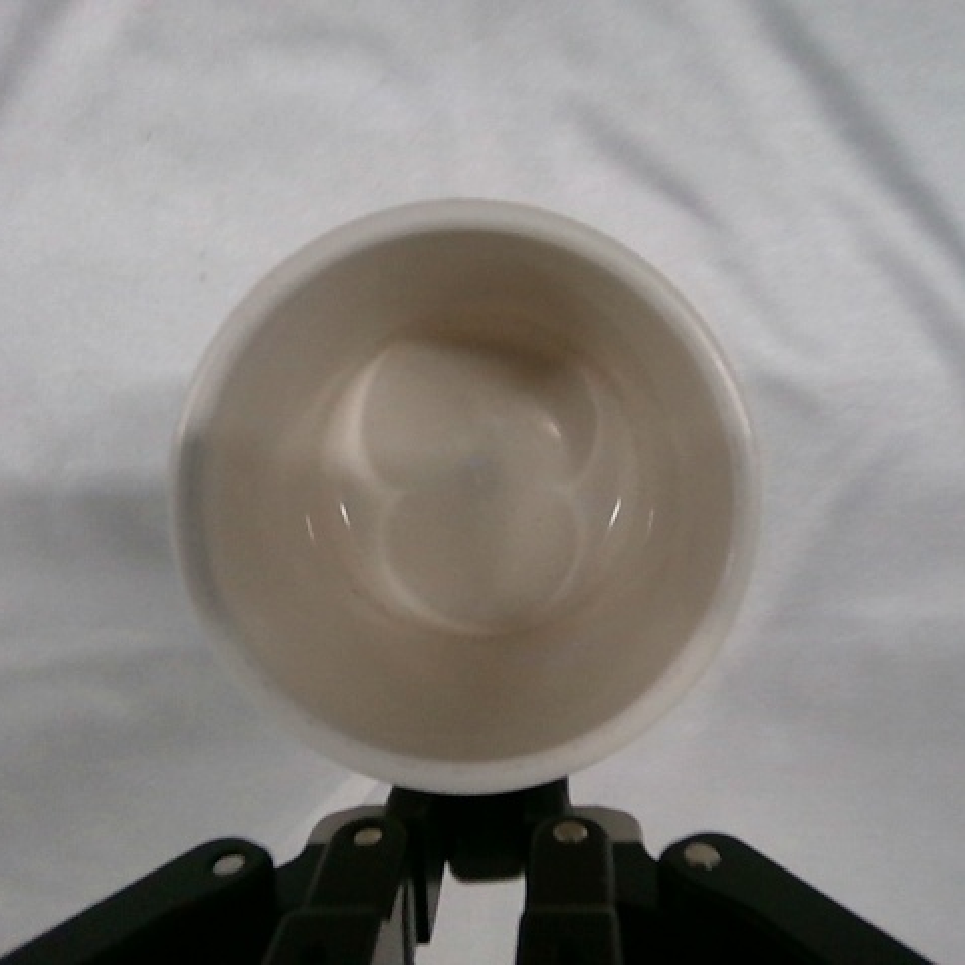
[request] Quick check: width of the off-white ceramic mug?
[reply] Around 103 mm.
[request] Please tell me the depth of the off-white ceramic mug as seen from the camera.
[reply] Around 207 mm.
